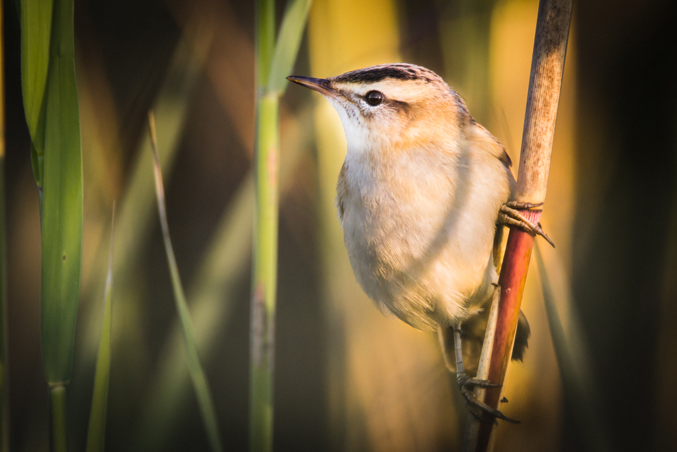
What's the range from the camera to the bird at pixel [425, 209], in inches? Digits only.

4.6

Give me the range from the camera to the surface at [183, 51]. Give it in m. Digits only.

0.140

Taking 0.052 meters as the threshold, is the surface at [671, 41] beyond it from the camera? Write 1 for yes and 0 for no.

1

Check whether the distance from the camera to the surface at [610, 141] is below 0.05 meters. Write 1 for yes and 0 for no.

0

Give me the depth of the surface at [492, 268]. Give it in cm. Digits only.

12.2

